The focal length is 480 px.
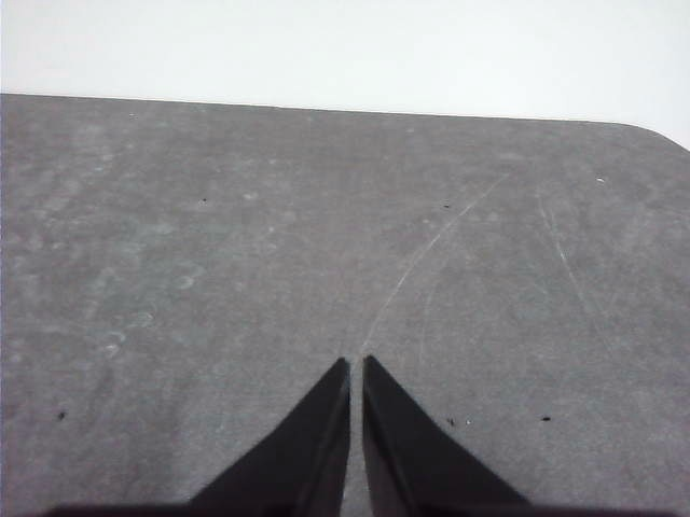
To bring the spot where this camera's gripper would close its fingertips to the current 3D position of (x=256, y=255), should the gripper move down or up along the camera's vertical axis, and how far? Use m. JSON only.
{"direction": "up", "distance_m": 0.031}

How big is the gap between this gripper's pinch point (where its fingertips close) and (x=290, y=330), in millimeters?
185

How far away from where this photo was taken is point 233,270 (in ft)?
1.151

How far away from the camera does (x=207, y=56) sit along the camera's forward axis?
2.037 feet

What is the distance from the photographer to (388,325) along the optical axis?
0.314 metres

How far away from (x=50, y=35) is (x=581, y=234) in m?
0.650

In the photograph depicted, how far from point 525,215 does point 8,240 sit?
42.5cm

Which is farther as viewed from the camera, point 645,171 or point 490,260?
point 645,171

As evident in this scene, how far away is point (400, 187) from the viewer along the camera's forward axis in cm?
48.3

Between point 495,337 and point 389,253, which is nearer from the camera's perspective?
point 495,337

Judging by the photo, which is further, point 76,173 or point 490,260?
point 76,173

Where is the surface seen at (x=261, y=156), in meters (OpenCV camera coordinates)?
(-0.099, -0.108, 0.522)

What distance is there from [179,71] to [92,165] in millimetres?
220

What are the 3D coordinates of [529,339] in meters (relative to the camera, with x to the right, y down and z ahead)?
(0.113, 0.053, 0.312)

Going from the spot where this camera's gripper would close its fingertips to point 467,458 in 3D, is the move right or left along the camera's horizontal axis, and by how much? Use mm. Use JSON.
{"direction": "right", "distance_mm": 17}

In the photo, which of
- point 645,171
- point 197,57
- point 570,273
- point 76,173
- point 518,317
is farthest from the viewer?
point 197,57

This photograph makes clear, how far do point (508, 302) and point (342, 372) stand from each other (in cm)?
25.7

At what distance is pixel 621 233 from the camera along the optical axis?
1.430 feet

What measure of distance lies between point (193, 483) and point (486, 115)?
605 mm

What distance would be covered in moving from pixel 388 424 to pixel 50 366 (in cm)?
24.8

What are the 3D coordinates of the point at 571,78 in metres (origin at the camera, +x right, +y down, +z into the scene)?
(0.290, -0.239, 0.650)

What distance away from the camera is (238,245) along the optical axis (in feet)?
1.240

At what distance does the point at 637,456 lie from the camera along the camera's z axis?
24.5 centimetres

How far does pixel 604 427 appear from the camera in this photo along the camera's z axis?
26.0cm

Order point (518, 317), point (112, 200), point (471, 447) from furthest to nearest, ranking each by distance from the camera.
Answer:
point (112, 200) > point (518, 317) > point (471, 447)

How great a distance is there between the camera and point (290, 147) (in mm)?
550

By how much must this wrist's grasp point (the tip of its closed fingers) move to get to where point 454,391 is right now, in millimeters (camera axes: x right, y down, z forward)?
(55, 46, 149)
